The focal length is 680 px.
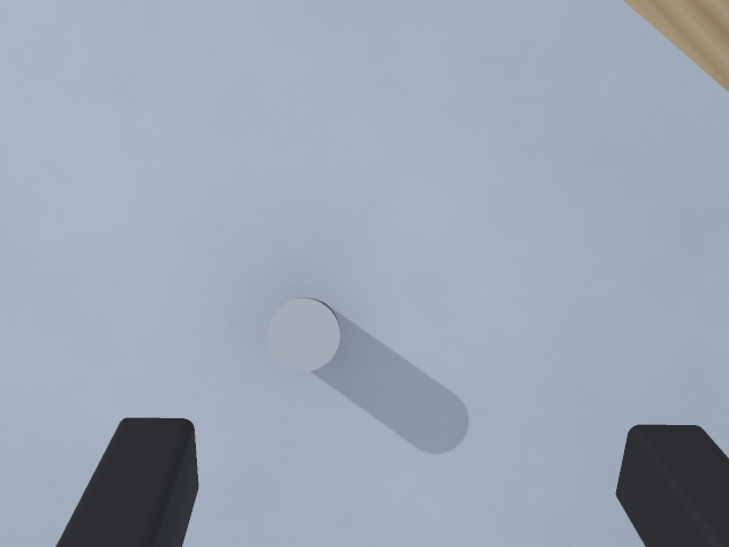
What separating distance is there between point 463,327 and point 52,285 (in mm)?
117

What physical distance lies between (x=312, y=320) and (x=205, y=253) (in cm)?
4.3

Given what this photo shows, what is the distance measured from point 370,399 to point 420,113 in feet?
0.270

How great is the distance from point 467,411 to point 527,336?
1.07 inches

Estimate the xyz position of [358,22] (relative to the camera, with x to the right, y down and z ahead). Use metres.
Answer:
(-0.002, -0.072, 0.195)

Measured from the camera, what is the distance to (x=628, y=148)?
19.7 centimetres

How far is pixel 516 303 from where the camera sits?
19.5 centimetres

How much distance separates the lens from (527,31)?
0.197 meters

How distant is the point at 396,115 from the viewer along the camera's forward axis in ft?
0.638

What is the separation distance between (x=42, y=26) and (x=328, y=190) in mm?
95

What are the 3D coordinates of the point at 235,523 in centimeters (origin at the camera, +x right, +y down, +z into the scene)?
(-3.6, 7.0, 19.0)

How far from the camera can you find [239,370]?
0.191 m

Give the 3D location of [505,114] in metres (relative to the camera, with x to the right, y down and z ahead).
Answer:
(0.040, -0.045, 0.196)

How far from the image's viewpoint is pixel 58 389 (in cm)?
18.8

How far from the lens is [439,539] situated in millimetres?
192

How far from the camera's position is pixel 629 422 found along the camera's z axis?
0.195m

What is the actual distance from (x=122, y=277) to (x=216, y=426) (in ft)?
0.165

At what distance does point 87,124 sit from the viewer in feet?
0.625
